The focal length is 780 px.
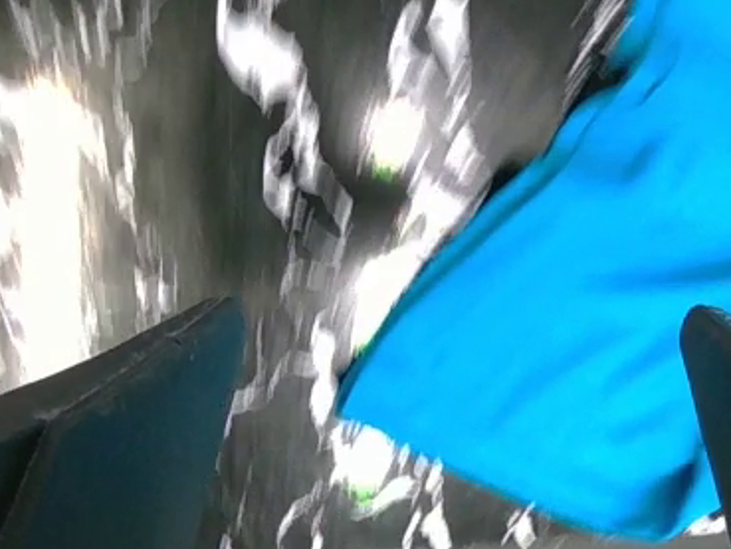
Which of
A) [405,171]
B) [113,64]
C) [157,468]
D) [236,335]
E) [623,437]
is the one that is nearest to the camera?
[157,468]

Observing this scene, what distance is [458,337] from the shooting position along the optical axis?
0.880 ft

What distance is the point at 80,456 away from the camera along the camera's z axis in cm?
9.4

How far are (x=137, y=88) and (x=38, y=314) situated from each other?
0.245 feet

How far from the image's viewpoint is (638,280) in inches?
10.81

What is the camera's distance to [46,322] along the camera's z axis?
250mm

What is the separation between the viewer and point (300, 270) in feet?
0.848

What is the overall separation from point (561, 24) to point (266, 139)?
106mm

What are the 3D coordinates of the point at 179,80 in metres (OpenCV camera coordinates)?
(-0.055, -0.059, 0.238)

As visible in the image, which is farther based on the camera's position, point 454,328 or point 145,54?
point 454,328

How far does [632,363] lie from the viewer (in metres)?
0.284

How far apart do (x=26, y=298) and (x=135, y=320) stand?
0.031 metres

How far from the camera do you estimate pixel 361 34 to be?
0.798 feet

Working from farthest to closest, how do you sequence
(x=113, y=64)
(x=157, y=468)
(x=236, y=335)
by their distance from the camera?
(x=113, y=64), (x=236, y=335), (x=157, y=468)

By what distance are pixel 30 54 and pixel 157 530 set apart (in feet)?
0.539

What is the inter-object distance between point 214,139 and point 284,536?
13.9 centimetres

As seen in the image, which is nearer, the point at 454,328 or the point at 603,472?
the point at 454,328

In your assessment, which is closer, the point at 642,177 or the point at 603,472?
the point at 642,177

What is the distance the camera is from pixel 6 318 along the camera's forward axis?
248 mm

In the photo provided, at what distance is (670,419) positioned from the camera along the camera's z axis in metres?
0.293

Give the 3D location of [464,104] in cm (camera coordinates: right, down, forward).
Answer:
(3.3, -5.7, 25.4)

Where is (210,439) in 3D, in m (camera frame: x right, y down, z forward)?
(-0.026, 0.028, 0.141)

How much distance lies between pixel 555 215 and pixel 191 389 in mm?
163
